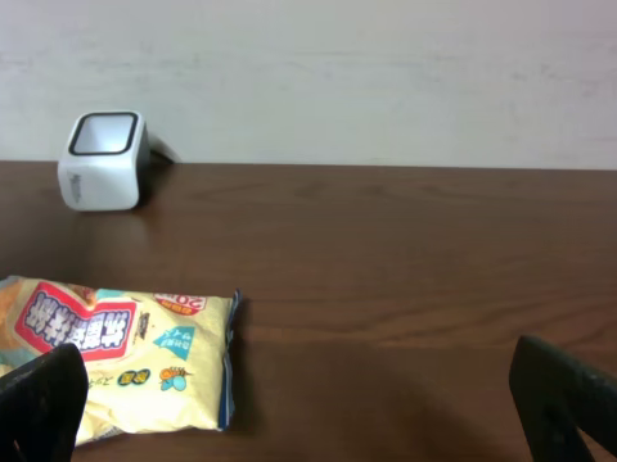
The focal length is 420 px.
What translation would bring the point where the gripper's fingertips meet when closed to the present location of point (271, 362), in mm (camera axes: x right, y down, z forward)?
(-22, 60, 202)

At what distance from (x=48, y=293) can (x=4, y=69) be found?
0.410 meters

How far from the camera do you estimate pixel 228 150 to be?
0.582 metres

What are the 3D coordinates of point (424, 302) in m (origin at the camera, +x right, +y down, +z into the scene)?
(0.098, 0.060, 0.356)

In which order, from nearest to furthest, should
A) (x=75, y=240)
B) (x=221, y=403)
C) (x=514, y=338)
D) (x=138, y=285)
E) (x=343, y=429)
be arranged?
(x=221, y=403)
(x=343, y=429)
(x=514, y=338)
(x=138, y=285)
(x=75, y=240)

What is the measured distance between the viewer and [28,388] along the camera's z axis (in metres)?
0.073

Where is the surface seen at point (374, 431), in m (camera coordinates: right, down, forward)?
(0.040, 0.122, 0.255)

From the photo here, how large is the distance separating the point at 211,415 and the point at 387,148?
0.450 m

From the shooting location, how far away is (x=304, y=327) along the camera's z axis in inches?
12.85

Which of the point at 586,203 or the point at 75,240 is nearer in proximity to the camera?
the point at 75,240

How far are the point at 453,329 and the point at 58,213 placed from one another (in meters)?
0.434

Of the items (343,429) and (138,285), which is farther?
(138,285)

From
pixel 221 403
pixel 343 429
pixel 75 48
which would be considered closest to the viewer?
pixel 221 403

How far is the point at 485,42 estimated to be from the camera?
20.12 inches

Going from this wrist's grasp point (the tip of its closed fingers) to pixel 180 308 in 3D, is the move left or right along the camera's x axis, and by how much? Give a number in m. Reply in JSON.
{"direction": "left", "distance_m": 0.083}

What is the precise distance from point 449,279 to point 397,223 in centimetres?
10.1

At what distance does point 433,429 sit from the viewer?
25.7 centimetres

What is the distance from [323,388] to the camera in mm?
281

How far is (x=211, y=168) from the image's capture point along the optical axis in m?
0.580

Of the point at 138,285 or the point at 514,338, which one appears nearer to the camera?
the point at 514,338

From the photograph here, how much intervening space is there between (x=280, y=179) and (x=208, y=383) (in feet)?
1.175

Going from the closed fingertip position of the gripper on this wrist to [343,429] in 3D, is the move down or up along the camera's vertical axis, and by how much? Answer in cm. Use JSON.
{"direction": "down", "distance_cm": 8.7}

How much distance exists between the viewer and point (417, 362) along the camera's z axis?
0.302 meters

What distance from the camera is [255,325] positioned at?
0.328 m

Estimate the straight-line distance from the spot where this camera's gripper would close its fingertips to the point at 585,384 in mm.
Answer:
57

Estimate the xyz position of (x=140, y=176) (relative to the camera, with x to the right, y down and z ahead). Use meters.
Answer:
(-0.196, -0.064, 0.478)

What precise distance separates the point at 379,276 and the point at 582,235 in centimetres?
24.1
